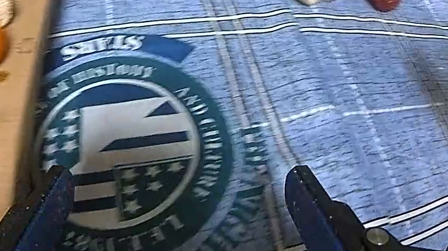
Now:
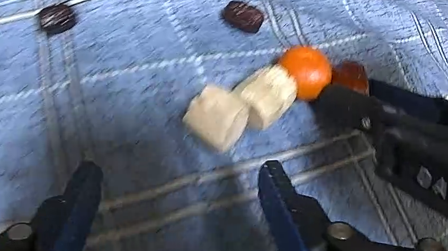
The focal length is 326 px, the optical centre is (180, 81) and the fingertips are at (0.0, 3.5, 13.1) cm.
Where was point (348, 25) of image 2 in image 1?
out of view
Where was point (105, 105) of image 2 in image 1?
out of view
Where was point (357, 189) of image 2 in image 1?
[393, 50]
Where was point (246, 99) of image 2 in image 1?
out of view
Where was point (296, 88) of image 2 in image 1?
out of view
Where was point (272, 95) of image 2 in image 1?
out of view
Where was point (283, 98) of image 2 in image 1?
out of view
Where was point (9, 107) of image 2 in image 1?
out of view
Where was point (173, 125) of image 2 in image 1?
out of view
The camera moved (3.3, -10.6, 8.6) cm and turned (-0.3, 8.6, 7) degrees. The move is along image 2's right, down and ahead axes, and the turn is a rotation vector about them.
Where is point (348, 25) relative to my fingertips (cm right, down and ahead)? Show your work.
Same point in image 1: out of view, so can't triangulate
Estimated depth ≈ 23.6 cm
Right of the camera ≈ 13.6 cm
Down from the camera ≈ -4.5 cm
Offset = (right, down, depth) - fingertips = (13.6, -4.5, 23.6) - (0.0, 3.5, 13.1) = (13.6, -8.0, 10.5) cm
Between the fingers? no
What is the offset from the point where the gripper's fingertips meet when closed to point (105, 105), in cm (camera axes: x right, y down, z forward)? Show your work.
Same point in image 1: out of view, so can't triangulate
Estimated depth ≈ 17.1 cm
Right of the camera = (x - centre x) × depth / focal length = (105 - 180) × 17.1 / 326 = -3.9 cm
Down from the camera = (y - centre y) × depth / focal length = (105 - 81) × 17.1 / 326 = 1.3 cm
Offset = (right, down, depth) - fingertips = (-3.9, 1.3, 17.1) - (0.0, 3.5, 13.1) = (-3.9, -2.2, 4.0) cm
Between the fingers? no
